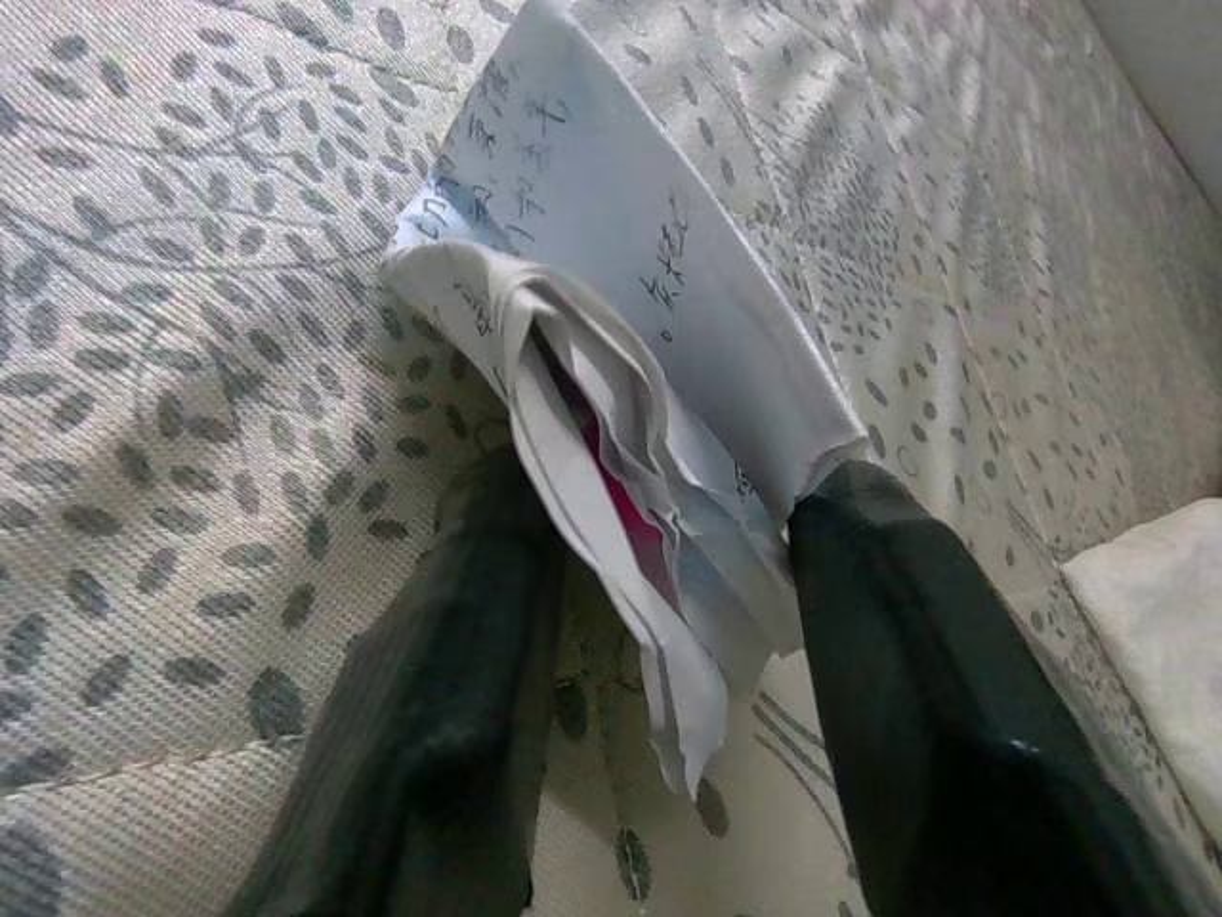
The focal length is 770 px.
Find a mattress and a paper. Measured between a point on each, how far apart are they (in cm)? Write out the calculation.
Mattress: pixel (235, 428), depth ~ 8.9 cm
Paper: pixel (562, 243), depth ~ 10.2 cm
Difference across the image ~ 4.5 cm
Depth difference = 10.2 - 8.9 = 1.3 cm
Straight-line distance = sqrt(difference across the image**2 + depth difference**2) = sqrt(4.5**2 + 1.3**2) = 4.7 cm
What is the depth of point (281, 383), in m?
0.094
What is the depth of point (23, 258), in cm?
8.2
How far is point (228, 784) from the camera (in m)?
0.077
